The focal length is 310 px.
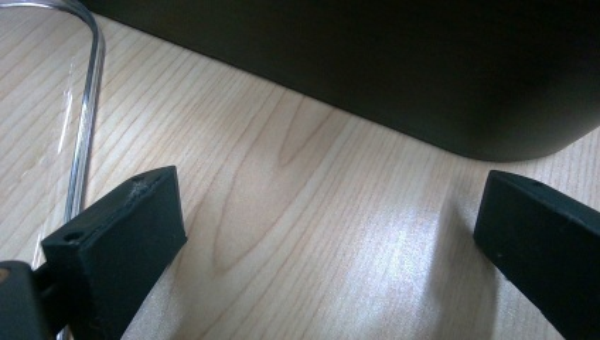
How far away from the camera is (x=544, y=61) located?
0.067 metres

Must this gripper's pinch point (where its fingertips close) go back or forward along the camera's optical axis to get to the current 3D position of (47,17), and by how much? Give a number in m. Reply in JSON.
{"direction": "forward", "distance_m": 0.021}

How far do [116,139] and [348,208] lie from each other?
85 millimetres

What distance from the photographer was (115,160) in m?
0.105

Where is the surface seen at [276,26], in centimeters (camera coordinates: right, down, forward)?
(-0.7, -4.4, 9.4)

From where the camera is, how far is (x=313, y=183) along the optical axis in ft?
0.336

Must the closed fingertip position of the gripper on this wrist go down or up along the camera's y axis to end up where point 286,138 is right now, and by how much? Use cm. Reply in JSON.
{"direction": "up", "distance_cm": 1.9}

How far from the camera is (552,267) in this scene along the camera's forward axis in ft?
0.210

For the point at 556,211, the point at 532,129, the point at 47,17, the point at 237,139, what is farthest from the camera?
the point at 47,17

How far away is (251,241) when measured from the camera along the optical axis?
9.4cm

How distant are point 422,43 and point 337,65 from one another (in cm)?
2.7

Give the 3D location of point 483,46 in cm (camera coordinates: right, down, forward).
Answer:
(4.2, -2.9, 7.0)

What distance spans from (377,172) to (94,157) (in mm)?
98

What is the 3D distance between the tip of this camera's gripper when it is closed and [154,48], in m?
0.092

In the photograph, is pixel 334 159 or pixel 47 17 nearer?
pixel 334 159

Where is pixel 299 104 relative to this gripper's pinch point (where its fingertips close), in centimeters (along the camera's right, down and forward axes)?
(-1.0, -3.2, 0.2)

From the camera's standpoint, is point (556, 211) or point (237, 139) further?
point (237, 139)

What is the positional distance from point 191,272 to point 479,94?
9.5 centimetres

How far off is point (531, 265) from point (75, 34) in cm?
17.9

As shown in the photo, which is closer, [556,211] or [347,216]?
[556,211]

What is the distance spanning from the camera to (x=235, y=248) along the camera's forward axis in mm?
93

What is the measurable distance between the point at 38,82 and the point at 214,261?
102 millimetres

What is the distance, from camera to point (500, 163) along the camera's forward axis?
10.6 cm

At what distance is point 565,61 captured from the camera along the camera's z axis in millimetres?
66

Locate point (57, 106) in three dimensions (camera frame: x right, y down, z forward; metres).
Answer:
(-0.091, -0.024, 0.115)

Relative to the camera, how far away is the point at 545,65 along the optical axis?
6.8 centimetres

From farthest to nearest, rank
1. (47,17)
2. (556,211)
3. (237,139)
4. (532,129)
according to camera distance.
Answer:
(47,17) → (237,139) → (532,129) → (556,211)
